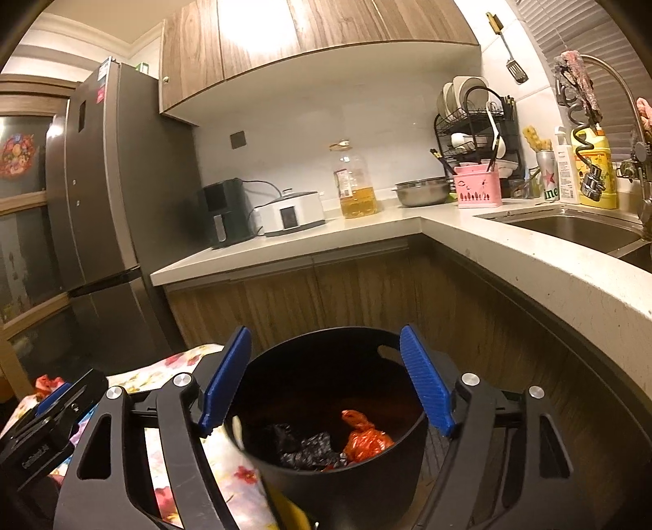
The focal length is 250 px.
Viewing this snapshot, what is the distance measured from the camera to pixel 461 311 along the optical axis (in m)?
0.52

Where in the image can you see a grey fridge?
(101, 195)

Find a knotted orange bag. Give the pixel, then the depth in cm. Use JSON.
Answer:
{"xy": [362, 436], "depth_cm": 33.7}

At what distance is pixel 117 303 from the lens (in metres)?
0.73

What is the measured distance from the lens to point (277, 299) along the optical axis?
803 mm

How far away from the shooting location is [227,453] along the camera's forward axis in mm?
231

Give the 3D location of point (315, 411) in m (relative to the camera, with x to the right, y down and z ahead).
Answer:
(-0.014, 0.222, 0.341)

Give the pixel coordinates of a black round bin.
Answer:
(338,440)

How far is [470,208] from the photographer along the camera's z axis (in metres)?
0.67

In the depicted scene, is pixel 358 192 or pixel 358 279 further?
pixel 358 192

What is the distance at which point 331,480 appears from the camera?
13.6 cm

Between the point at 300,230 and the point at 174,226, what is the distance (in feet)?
1.96

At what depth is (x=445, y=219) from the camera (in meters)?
0.54

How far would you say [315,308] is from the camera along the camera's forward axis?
0.80m

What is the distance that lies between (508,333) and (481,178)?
0.52 m

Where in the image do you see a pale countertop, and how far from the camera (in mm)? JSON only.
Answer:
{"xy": [285, 244], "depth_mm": 739}

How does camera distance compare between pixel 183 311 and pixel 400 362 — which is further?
pixel 183 311

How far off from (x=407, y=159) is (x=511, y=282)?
1089 mm

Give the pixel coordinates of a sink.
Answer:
(579, 232)

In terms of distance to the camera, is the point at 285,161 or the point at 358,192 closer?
the point at 358,192

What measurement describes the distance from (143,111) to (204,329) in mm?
1010

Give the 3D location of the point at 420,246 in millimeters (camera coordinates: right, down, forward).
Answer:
(289, -62, 717)
